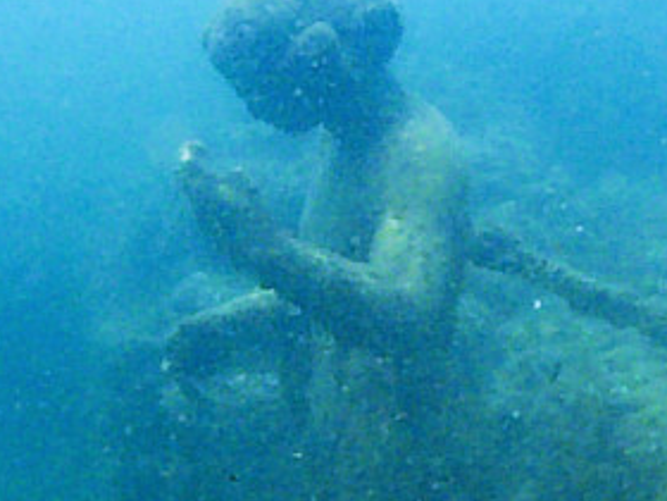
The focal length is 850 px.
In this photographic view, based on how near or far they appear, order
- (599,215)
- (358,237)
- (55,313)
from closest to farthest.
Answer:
(358,237), (599,215), (55,313)

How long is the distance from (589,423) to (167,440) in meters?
3.90

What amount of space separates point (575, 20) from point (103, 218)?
1588 cm

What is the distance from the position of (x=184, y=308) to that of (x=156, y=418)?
1426mm

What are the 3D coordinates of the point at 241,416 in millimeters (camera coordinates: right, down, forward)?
(-698, 1327, 7115)

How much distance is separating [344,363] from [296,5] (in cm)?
228

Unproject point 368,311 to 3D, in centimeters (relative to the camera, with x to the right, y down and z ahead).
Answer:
(19, 32, 449)

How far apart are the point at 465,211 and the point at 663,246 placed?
5.66 meters

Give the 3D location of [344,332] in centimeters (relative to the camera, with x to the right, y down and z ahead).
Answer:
(7, 44, 469)

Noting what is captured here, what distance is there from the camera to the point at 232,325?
19.4ft

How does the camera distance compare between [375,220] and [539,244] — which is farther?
[539,244]

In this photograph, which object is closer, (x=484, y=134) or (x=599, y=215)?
(x=599, y=215)

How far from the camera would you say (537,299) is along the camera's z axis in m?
7.68

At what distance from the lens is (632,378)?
5540 mm

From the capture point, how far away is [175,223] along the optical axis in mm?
12176

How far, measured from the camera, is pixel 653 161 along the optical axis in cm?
1535

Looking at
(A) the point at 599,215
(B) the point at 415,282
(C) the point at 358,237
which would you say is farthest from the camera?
(A) the point at 599,215

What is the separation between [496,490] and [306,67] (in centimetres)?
292

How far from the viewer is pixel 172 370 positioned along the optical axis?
5953 millimetres

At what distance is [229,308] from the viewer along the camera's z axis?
5.95m

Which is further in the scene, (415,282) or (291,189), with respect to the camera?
(291,189)

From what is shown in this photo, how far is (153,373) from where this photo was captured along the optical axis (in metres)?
8.47

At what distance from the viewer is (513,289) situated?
7762 millimetres
